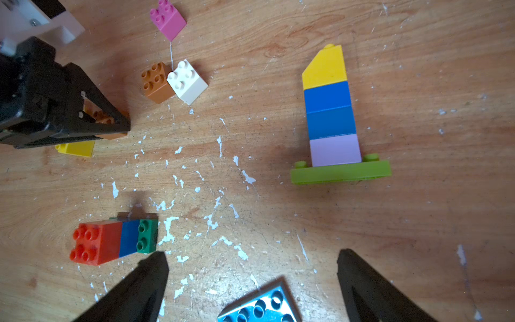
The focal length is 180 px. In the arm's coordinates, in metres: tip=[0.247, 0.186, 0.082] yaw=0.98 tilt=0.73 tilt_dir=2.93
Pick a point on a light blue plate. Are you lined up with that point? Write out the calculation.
Light blue plate: at (259, 307)
Spot straight below the gripper: (277, 234)
Offset right in the image ≈ -0.013 m
Offset up in the image ≈ -0.050 m
Image right, in the arm's axes = (cos(yaw), sin(yaw)) = (cos(0.98), sin(0.98)) = (0.557, 0.830)
Image up, in the arm's axes = (-sin(yaw), cos(yaw)) = (-0.830, 0.557)
Move = offset right * image right + offset up * image up = -0.013 * (0.557, 0.830) + (-0.050) * (-0.830, 0.557) = (0.034, -0.039) m
Target = tip + move = (0.247, 0.186) + (0.034, -0.039) = (0.281, 0.147) m
Length of the move = sqrt(0.034^2 + (-0.039)^2) = 0.052 m
Lined up (within 0.02 m)? 0.052 >= 0.02, so no
